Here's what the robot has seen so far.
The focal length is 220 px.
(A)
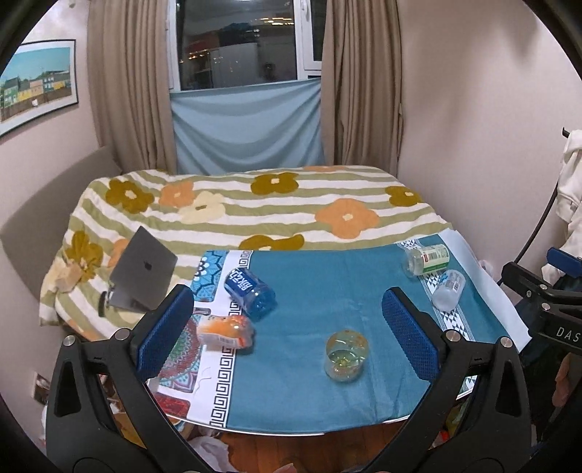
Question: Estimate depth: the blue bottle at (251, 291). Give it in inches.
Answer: 14.4

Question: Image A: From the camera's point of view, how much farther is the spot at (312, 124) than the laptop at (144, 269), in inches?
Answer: 33.9

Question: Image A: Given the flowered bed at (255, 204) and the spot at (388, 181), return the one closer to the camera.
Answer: flowered bed at (255, 204)

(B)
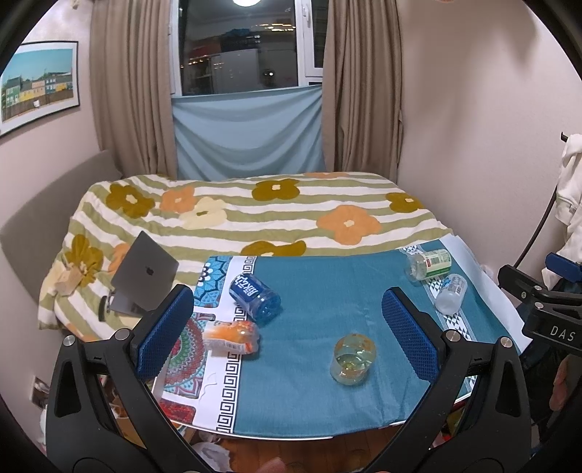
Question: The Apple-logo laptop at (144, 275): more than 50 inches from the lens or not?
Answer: nope

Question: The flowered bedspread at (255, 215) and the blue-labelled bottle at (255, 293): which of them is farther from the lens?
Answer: flowered bedspread

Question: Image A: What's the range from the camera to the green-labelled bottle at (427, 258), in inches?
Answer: 16.0

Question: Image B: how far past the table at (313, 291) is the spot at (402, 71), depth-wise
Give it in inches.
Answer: 26.3

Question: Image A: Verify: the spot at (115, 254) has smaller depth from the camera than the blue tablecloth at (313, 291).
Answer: nope

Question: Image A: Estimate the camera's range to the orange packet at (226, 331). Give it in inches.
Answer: 12.1

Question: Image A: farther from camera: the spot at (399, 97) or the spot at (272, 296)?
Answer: spot at (399, 97)

